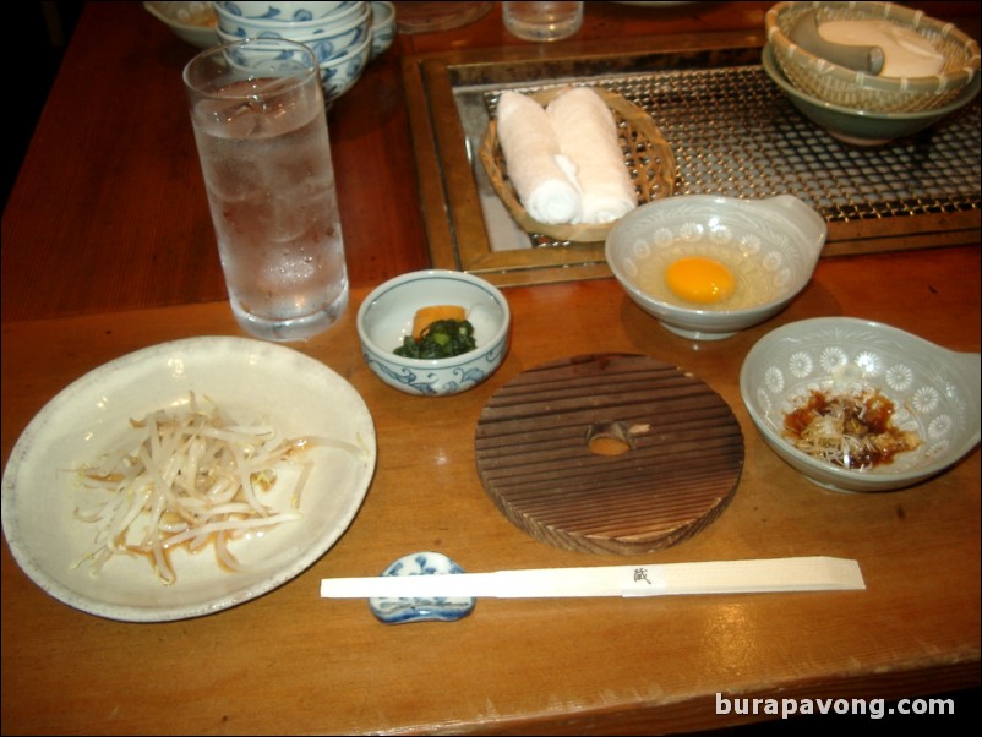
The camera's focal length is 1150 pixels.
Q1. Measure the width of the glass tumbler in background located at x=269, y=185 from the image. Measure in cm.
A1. 5.9 cm.

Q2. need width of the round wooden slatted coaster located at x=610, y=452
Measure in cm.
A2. 11.7 cm.

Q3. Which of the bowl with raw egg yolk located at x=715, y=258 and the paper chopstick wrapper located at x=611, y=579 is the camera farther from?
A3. The bowl with raw egg yolk.

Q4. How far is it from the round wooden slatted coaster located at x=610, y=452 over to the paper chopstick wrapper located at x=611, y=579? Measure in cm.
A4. 7.3 cm.

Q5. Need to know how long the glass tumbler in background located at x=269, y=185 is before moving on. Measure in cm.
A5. 14.2 cm.

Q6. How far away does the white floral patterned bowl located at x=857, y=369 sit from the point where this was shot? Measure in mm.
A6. 539 mm.

